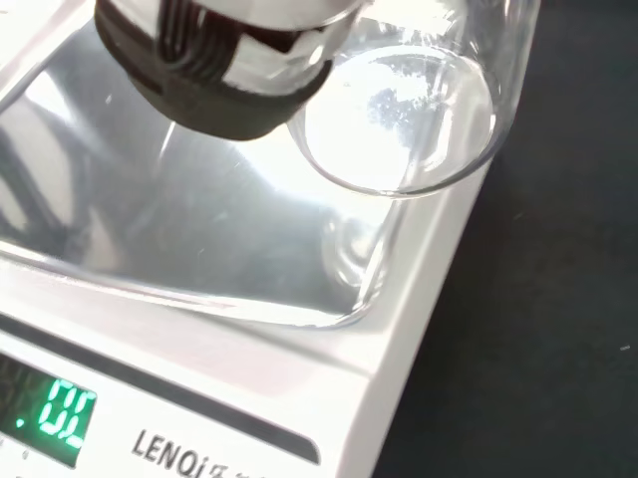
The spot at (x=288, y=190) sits 23.3 cm from the camera.
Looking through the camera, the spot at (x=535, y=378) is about 22.4 cm away.
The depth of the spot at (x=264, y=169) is 24.1 cm.
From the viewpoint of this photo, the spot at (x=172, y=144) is 25.5 cm away.
